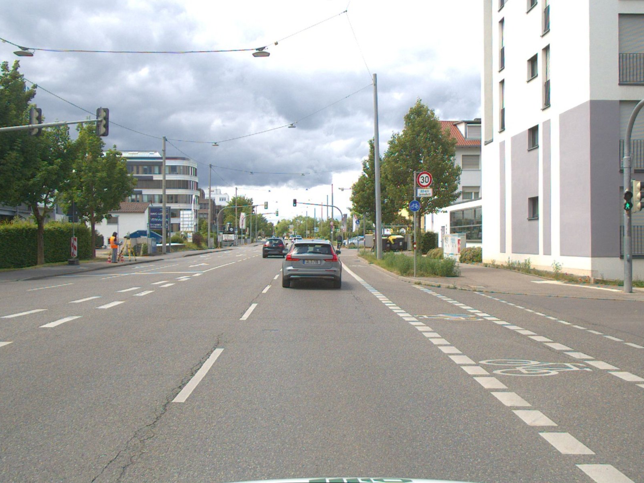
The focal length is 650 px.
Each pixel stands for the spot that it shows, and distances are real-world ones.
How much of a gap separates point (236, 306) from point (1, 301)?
19.9 ft

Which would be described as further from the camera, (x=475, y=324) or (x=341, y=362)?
(x=475, y=324)

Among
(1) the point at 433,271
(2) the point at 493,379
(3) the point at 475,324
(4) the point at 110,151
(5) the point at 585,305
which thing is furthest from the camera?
(4) the point at 110,151

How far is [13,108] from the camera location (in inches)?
1118

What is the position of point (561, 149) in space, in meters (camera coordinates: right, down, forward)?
(9.20, -3.34, 24.86)

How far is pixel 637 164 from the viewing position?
22599mm

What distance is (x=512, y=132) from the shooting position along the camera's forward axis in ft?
99.4

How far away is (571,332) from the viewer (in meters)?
10.7

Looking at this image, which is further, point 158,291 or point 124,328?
point 158,291

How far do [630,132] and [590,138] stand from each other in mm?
3680

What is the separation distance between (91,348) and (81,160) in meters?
36.9

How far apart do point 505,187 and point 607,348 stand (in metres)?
23.2

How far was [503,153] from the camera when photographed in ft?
104

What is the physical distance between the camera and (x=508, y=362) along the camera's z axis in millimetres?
8007

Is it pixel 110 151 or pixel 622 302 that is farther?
pixel 110 151

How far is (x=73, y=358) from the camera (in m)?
8.02

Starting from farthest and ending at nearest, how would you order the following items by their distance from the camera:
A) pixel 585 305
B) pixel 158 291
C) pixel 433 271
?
pixel 433 271, pixel 158 291, pixel 585 305

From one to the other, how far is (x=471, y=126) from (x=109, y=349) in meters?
54.8

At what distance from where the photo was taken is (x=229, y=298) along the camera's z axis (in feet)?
53.3

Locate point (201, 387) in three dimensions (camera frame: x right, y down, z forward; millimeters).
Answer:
(-1224, 1412, 6599)

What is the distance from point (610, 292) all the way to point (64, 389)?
1612cm

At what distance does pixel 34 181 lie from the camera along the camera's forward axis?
3383 cm

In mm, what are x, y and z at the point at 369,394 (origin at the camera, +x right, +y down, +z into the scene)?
(470, 1439, 6427)
